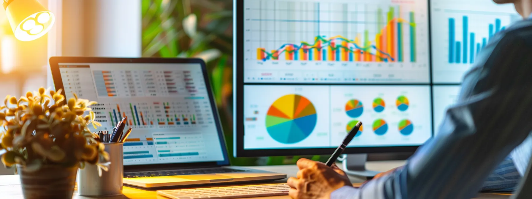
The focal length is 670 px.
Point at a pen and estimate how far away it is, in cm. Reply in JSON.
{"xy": [343, 144], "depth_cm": 111.3}
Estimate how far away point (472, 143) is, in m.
0.815
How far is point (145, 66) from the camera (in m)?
1.315
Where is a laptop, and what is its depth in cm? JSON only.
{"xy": [157, 117], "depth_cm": 128.6}
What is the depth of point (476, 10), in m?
1.388
